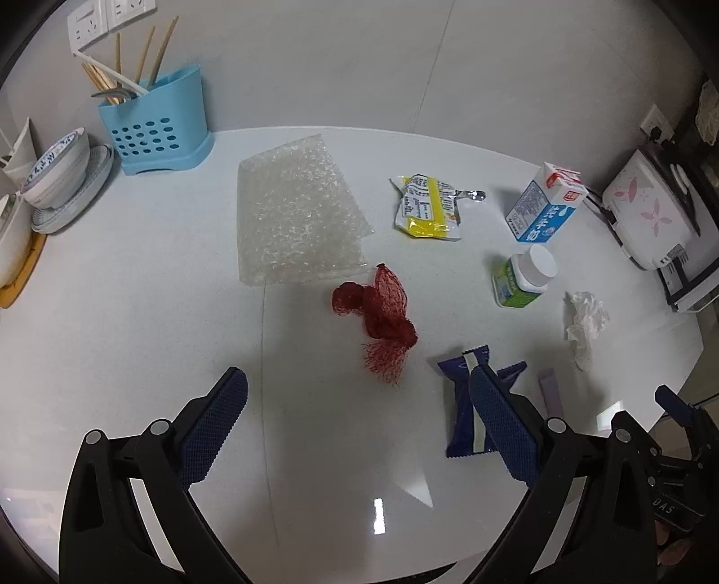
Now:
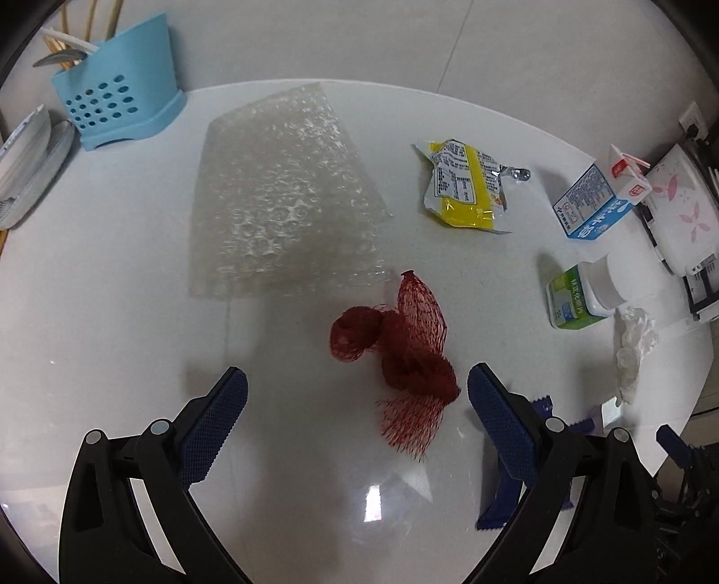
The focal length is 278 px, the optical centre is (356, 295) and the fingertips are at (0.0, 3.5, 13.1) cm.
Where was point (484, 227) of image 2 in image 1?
[439, 237]
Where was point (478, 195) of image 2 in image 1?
[435, 214]
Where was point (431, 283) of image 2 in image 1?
[398, 273]
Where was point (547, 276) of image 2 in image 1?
[492, 269]
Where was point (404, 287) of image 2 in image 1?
[379, 274]
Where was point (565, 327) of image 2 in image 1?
[508, 305]
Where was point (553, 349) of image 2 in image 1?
[499, 321]
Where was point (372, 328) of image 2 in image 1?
[357, 295]
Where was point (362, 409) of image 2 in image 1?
[351, 350]
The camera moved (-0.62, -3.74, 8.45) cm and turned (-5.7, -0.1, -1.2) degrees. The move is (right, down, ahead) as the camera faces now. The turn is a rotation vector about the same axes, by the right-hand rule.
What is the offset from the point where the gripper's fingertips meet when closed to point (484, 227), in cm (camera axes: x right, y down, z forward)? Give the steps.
Match in image 1: (439, 237)
Lens distortion: too large to triangulate
Estimated depth ~ 18.8 cm
Right of the camera ~ 9.5 cm
Down from the camera ~ -5.1 cm
From the fingertips = (right, down, depth) - fingertips = (9.5, -5.1, 18.8) - (0.0, 3.5, 13.1) = (9.5, -8.6, 5.7) cm
Is that point where the fingertips would close? no
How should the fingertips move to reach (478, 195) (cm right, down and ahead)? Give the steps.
Match in image 1: (435, 214)
Lens distortion: too large to triangulate
Estimated depth ~ 19.0 cm
Right of the camera ~ 9.4 cm
Down from the camera ~ -7.7 cm
From the fingertips = (right, down, depth) - fingertips = (9.4, -7.7, 19.0) - (0.0, 3.5, 13.1) = (9.4, -11.2, 5.9) cm
Is that point where the fingertips would close? no
